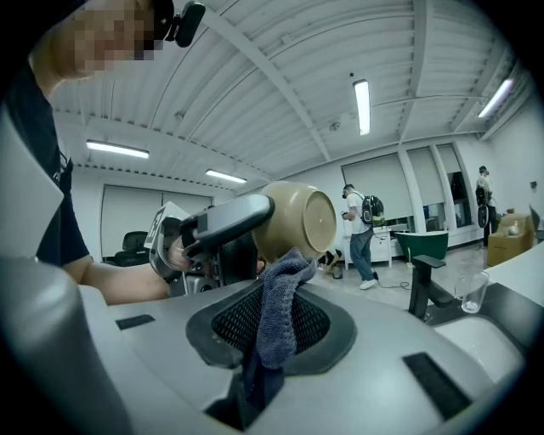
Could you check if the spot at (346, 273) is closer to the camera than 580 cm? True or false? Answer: True
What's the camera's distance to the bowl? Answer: Approximately 12 cm
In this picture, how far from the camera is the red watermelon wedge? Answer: This image doesn't seem to have a red watermelon wedge in it.
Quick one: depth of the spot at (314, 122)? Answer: Approximately 201 cm
